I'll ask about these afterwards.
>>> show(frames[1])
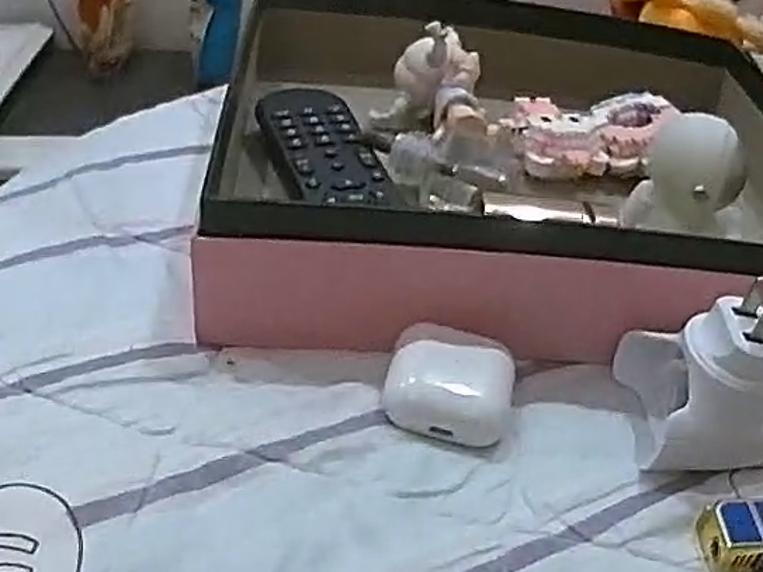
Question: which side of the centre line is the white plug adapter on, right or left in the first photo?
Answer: right

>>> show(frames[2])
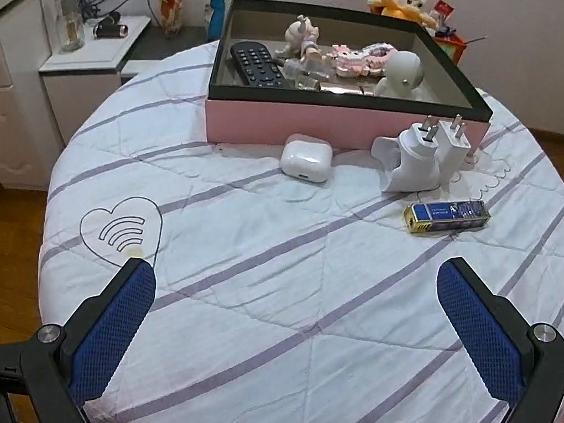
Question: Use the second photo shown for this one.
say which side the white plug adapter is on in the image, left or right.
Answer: right

